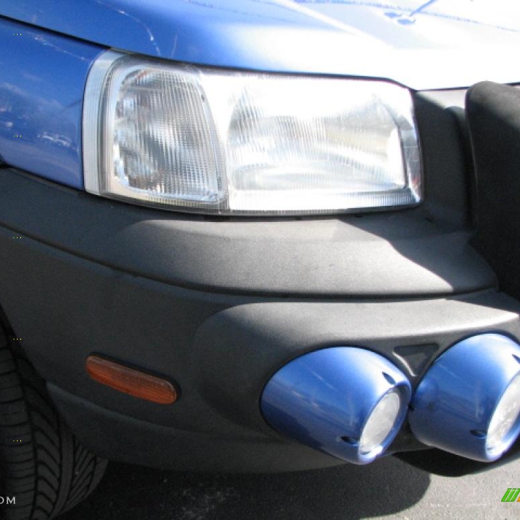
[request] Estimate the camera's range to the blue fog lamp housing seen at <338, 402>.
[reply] around 1.29 m
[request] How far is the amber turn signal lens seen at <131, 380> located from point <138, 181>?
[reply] around 0.24 m
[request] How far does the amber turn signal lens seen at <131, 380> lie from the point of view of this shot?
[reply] around 1.40 m
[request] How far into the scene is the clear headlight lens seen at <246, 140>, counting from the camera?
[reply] around 1.40 m
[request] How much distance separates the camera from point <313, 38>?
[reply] around 1.41 m
